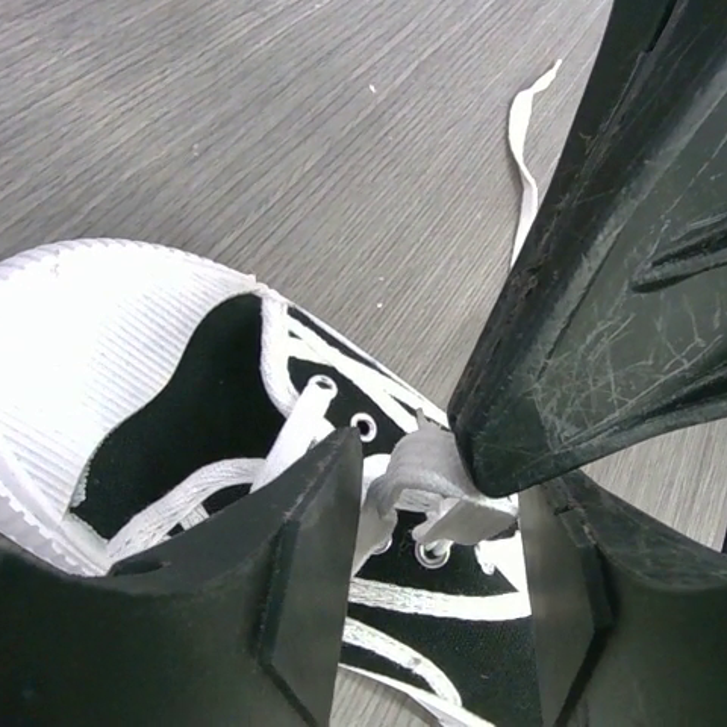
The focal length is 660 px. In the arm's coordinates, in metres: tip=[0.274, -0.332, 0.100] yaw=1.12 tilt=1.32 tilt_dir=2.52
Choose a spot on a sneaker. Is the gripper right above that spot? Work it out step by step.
Sneaker: pixel (129, 382)
Spot straight below the gripper: (434, 445)
Error right in the picture ≈ -0.060 m
Error up in the picture ≈ 0.016 m
Picture right, in the arm's axes = (cos(yaw), sin(yaw)) = (cos(1.12), sin(1.12)) = (0.436, 0.900)
Picture up, in the arm's axes = (-sin(yaw), cos(yaw)) = (-0.900, 0.436)
Move = error right × picture right + error up × picture up = -0.060 × (0.436, 0.900) + 0.016 × (-0.900, 0.436) = (-0.041, -0.047) m
New position = tip + move = (0.274, -0.332) + (-0.041, -0.047) = (0.233, -0.379) m
Length of the move = √((-0.041)² + (-0.047)²) = 0.062 m
Lined up (within 0.02 m)? 0.062 ≥ 0.02, so no
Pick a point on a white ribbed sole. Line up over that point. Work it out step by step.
White ribbed sole: pixel (49, 352)
Spot straight below the gripper: (434, 445)
Error right in the picture ≈ -0.078 m
Error up in the picture ≈ 0.019 m
Picture right, in the arm's axes = (cos(yaw), sin(yaw)) = (cos(1.12), sin(1.12)) = (0.436, 0.900)
Picture up, in the arm's axes = (-sin(yaw), cos(yaw)) = (-0.900, 0.436)
Move = error right × picture right + error up × picture up = -0.078 × (0.436, 0.900) + 0.019 × (-0.900, 0.436) = (-0.051, -0.062) m
New position = tip + move = (0.274, -0.332) + (-0.051, -0.062) = (0.223, -0.394) m
Length of the move = √((-0.051)² + (-0.062)²) = 0.080 m
Lined up before moving (within 0.02 m)? 0.080 ≥ 0.02, so no
